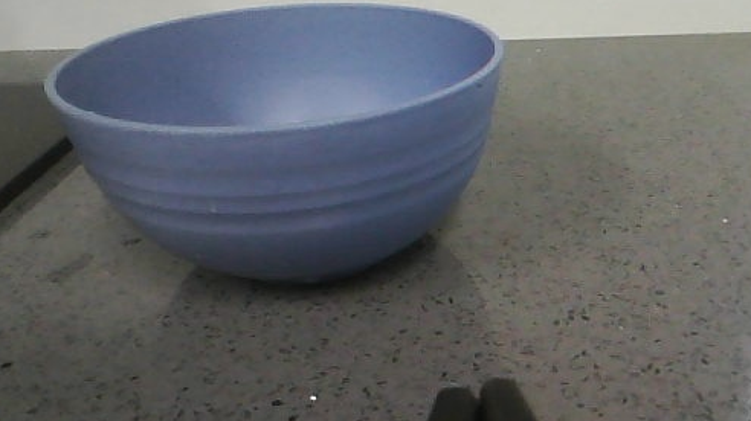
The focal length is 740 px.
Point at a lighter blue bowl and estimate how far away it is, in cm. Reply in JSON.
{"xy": [277, 142], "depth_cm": 20.3}
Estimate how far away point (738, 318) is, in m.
0.245
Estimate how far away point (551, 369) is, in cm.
22.3
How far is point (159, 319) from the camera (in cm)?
25.0
